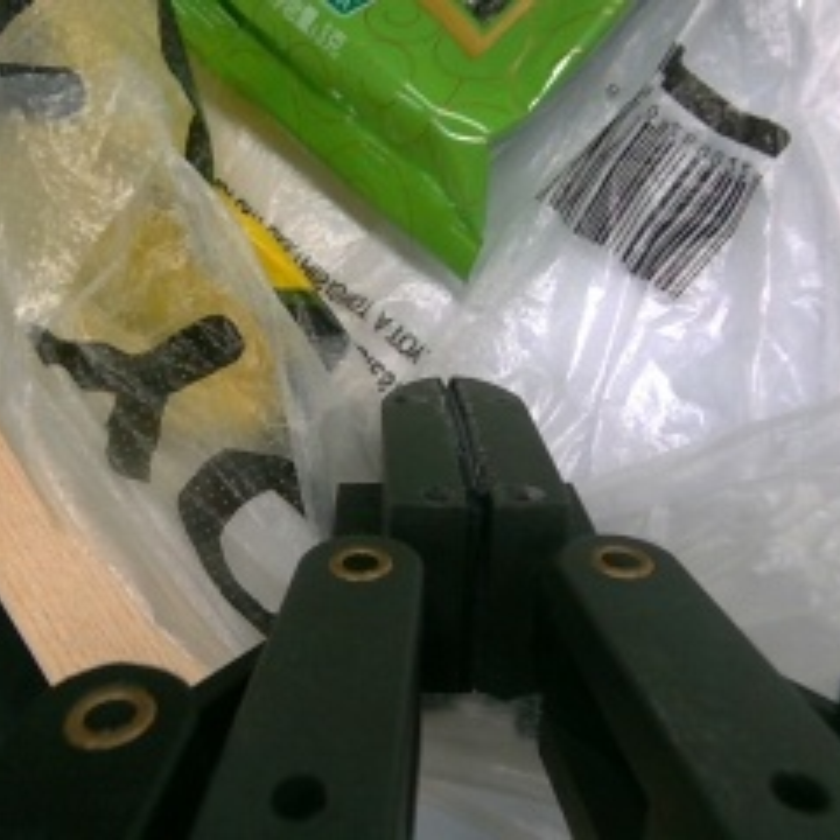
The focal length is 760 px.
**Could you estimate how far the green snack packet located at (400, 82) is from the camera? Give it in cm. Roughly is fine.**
Approx. 11 cm

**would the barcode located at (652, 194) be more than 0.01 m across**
Yes

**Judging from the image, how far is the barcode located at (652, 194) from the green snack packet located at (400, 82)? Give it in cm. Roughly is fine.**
Approx. 4 cm

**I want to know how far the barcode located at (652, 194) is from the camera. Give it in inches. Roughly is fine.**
Approx. 4 in

